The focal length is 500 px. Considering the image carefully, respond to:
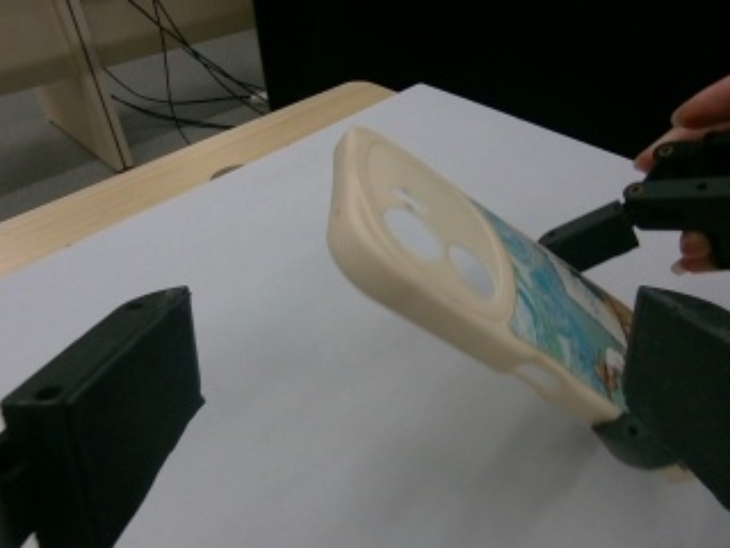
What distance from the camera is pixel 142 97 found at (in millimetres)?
1965

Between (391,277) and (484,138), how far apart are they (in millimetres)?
391

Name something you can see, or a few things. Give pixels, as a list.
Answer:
- case (459, 268)

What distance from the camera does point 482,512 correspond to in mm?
220

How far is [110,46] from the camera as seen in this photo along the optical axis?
4.719 feet

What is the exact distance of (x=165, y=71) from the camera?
2.13 meters

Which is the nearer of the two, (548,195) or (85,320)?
(85,320)

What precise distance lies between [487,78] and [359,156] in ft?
3.44

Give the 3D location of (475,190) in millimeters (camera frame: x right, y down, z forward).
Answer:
(91, -68, 406)

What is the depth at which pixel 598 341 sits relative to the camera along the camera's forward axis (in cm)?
16.4

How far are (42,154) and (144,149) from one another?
370 millimetres

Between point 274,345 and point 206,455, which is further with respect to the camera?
point 274,345

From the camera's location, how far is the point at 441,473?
232 mm

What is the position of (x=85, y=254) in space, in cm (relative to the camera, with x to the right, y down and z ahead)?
(-19.1, -1.3, 34.0)

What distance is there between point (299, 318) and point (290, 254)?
60mm

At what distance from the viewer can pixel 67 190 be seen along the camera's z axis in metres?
1.56

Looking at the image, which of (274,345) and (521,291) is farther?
(274,345)

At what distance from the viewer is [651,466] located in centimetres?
14.9
